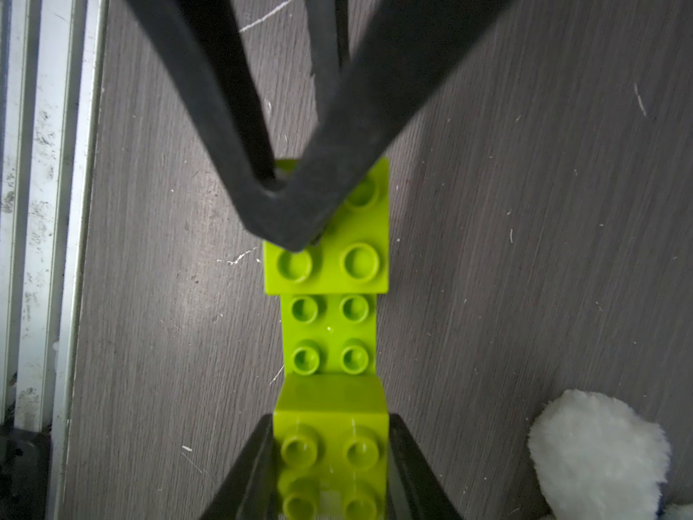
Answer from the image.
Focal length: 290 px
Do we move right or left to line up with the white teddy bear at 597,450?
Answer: Right, judging by the image.
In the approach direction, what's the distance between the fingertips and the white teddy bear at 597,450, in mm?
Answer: About 48 millimetres, forward only.
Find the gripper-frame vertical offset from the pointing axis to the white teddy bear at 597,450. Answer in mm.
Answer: The gripper should go 84 millimetres down.
